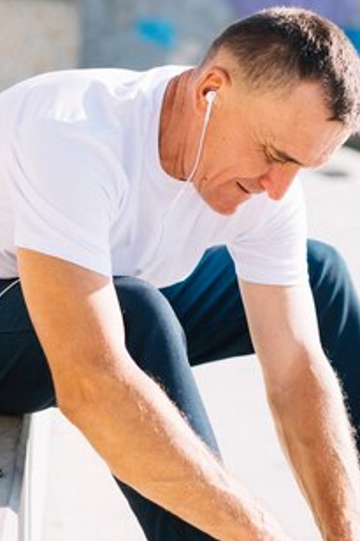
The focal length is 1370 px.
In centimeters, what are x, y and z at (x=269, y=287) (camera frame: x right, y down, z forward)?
(15, 3, 223)

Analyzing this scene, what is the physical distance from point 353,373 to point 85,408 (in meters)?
0.65

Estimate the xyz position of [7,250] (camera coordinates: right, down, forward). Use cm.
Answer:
(-28, -3, 221)

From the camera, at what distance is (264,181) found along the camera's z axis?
6.66ft

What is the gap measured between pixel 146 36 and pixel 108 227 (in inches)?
871

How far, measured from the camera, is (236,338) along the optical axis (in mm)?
2454

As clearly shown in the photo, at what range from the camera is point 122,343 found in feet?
5.96

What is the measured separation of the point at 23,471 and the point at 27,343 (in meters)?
0.20

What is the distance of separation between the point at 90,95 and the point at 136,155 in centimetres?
11

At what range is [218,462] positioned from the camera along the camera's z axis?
1811 millimetres

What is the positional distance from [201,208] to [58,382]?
454 millimetres

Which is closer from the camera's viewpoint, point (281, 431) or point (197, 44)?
point (281, 431)

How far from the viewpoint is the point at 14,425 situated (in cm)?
221

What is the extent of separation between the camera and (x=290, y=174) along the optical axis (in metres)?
2.02

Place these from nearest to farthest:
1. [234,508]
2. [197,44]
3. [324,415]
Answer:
[234,508], [324,415], [197,44]

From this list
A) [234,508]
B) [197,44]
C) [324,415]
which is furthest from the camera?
[197,44]

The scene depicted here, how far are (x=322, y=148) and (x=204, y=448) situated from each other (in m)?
0.47

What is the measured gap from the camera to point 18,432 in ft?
7.12

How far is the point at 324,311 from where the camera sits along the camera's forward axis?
7.68 feet

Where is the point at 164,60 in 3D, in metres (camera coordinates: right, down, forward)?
(-0.27, -3.60, 23.63)

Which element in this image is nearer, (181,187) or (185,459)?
(185,459)

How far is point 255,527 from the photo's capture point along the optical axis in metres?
1.73

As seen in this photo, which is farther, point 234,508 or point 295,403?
point 295,403
